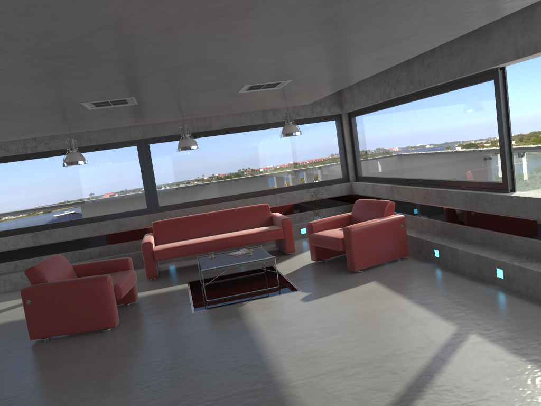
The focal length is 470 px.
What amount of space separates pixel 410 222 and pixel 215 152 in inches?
163

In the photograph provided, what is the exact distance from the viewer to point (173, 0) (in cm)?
231

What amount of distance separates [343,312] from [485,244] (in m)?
2.24

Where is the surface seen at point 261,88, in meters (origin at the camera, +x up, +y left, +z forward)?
(1.42, 0.11, 5.81)

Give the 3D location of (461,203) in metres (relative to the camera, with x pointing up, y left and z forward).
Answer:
(-0.01, -2.61, 6.41)

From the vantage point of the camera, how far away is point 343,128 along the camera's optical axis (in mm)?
10150

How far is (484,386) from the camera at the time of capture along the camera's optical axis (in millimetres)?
3324

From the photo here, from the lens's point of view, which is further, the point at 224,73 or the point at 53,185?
the point at 53,185

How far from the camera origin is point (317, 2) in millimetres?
2662

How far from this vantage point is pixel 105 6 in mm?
2249

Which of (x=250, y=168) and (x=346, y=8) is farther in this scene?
(x=250, y=168)

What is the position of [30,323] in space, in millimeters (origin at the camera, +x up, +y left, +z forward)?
(-1427, 2838, 5537)

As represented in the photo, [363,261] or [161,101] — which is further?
[363,261]

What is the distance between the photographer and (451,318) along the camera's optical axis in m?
4.58

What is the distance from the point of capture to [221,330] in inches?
202

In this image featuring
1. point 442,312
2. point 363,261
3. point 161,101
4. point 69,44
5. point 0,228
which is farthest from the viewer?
point 0,228

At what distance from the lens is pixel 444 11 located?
3257 millimetres

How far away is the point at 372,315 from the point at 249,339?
51.8 inches

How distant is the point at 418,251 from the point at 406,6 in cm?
465

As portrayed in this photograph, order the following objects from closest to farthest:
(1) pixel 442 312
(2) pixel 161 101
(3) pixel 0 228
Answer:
1. (1) pixel 442 312
2. (2) pixel 161 101
3. (3) pixel 0 228

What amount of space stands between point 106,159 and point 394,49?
21.4 feet

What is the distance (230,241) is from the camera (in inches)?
315

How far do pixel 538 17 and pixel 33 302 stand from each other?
6.30 metres
